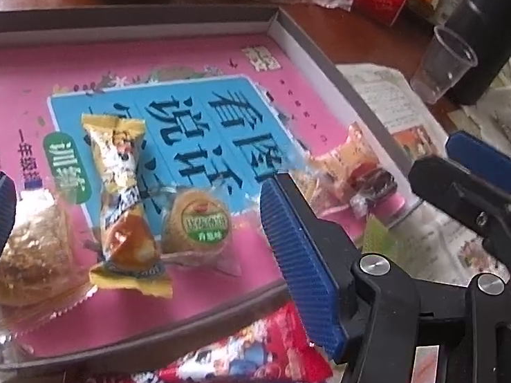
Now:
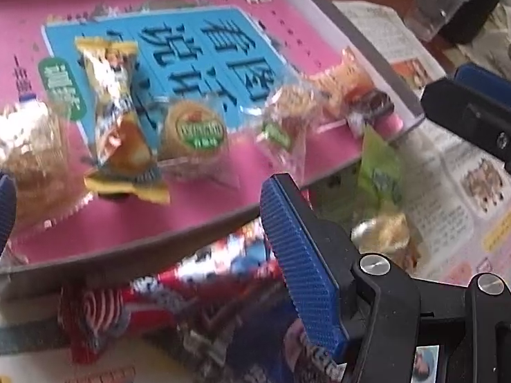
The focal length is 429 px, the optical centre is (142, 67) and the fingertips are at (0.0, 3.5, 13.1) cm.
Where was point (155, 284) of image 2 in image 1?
[156, 380]
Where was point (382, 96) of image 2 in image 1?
[386, 176]
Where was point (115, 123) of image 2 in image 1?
[121, 217]
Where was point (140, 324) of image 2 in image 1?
out of view
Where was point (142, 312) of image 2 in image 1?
out of view
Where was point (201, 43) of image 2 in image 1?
[208, 119]
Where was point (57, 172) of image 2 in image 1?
[62, 267]
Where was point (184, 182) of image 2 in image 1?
[186, 270]
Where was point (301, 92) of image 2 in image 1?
[307, 180]
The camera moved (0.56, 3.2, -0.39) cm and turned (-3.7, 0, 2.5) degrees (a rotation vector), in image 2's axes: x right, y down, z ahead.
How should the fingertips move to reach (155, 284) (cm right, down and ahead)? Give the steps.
Same point in image 1: (156, 380)
Lens distortion: too large to triangulate
Estimated depth ≈ 14.8 cm
Right of the camera ≈ 0.5 cm
Down from the camera ≈ 8.3 cm
From the fingertips = (right, down, depth) − fingertips = (0.5, 8.3, 14.8) − (0.0, 3.5, 13.1) = (0.5, 4.8, 1.7) cm
Between the fingers? no
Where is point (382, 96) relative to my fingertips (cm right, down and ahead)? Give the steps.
Same point in image 1: (386, 176)
Lens distortion: too large to triangulate
Estimated depth ≈ 26.5 cm
Right of the camera ≈ 16.8 cm
Down from the camera ≈ 2.1 cm
From the fingertips = (right, down, depth) − fingertips = (16.8, 2.1, 26.5) − (0.0, 3.5, 13.1) = (16.8, -1.4, 13.4) cm
Between the fingers? no
